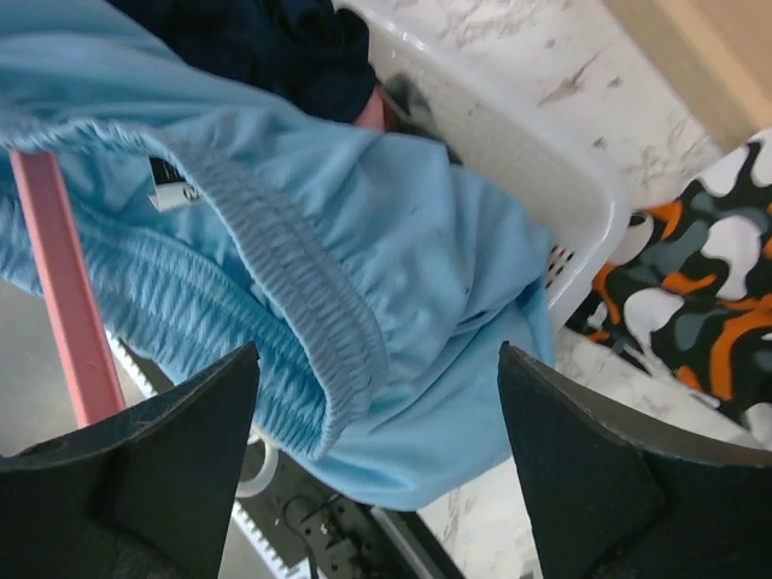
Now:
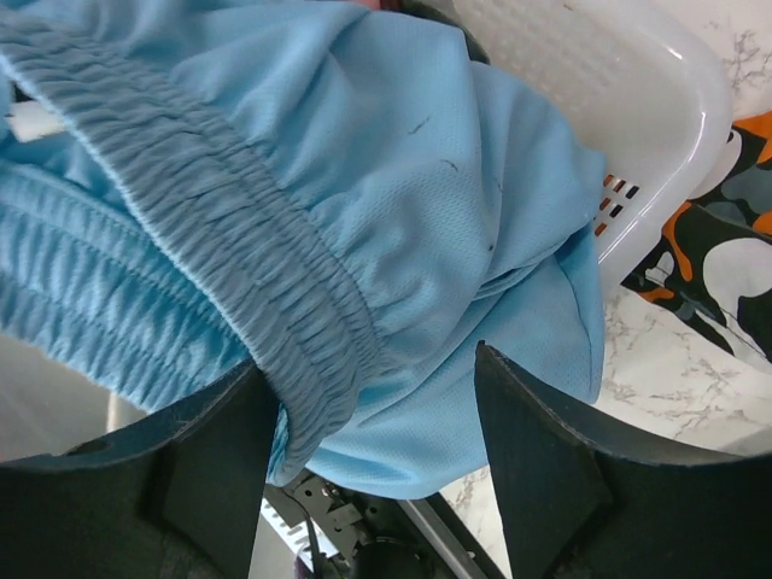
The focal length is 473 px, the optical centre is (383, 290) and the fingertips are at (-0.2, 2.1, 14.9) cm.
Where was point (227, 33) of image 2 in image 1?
[290, 147]
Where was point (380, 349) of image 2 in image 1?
[389, 363]
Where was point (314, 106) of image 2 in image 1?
[346, 195]
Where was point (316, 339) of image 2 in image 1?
[346, 349]
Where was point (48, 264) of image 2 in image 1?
[161, 295]
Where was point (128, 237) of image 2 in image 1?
[215, 278]
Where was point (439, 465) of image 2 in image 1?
[433, 472]
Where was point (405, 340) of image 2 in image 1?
[406, 357]
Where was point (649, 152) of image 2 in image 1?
[579, 229]
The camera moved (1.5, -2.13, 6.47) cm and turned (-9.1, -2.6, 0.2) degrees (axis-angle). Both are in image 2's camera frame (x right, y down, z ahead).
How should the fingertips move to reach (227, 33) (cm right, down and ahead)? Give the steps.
Match in image 1: (290, 147)
Lens distortion: small
Corrected for the turn = (290, 147) rotated by (9.1, 2.6, -0.2) degrees = (306, 62)
Shift in x = 306 - 227 = 79 px
Pixels from centre = 306 - 383 = -77 px
Depth = (focal length * move right - pixels from centre * move ahead) / shift = (473 * 1.5 - (-77) * 6.47) / 79 = (709.5 - (-498.19)) / 79 = 1207.69 / 79 = 15.3 cm
Right of the camera = (x - centre x) * depth / focal length = (227 - 383) * 15.3 / 473 = -5.0 cm
Down from the camera = (y - centre y) * depth / focal length = (33 - 290) * 15.3 / 473 = -8.3 cm
Offset = (right, down, depth) - fingertips = (-5.0, -8.3, 15.3) - (-0.2, 2.1, 14.9) = (-4.8, -10.4, 0.4) cm
Between the fingers? no
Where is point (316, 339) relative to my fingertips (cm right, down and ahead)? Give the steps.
Match in image 1: (346, 349)
Lens distortion: small
Corrected for the turn = (346, 349) rotated by (9.1, 2.6, -0.2) degrees = (368, 274)
Shift in y = 274 - 339 = -65 px
Pixels from centre = 274 - 290 = -16 px
Depth = (focal length * move down - pixels from centre * move ahead) / shift = (473 * (-2.13) - (-16) * 6.47) / (-65) = (-1007.49 - (-103.52)) / (-65) = -903.97 / (-65) = 13.9 cm
Right of the camera = (x - centre x) * depth / focal length = (316 - 383) * 13.9 / 473 = -2.0 cm
Down from the camera = (y - centre y) * depth / focal length = (339 - 290) * 13.9 / 473 = 1.4 cm
Offset = (right, down, depth) - fingertips = (-2.0, 1.4, 13.9) - (-0.2, 2.1, 14.9) = (-1.8, -0.7, -1.0) cm
Between the fingers? maybe
